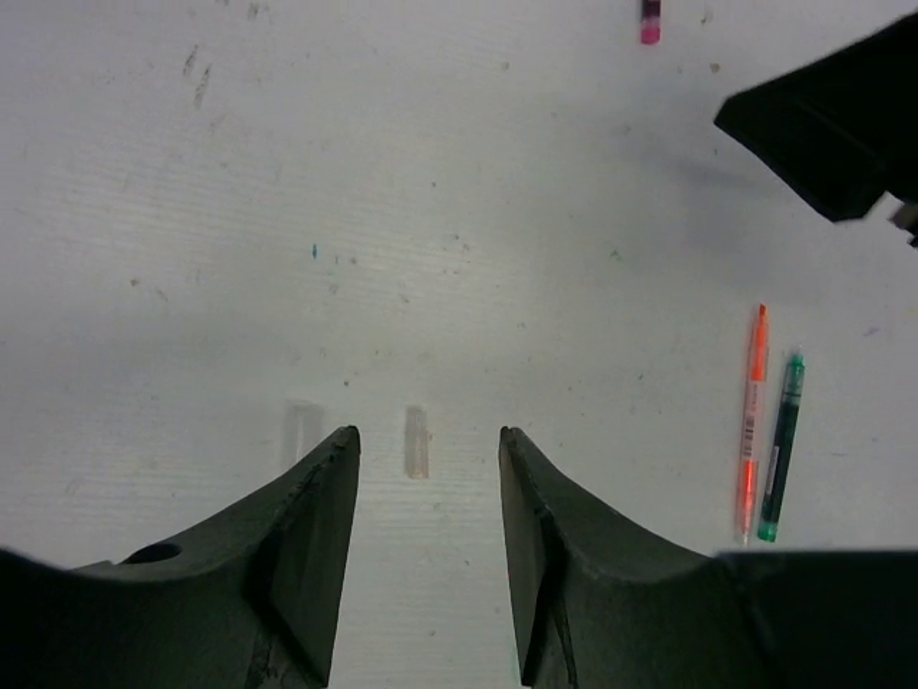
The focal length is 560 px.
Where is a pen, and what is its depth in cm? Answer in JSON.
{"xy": [789, 409], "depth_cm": 34.0}
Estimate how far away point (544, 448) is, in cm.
30.0
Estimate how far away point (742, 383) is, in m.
0.33
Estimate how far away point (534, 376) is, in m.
0.30
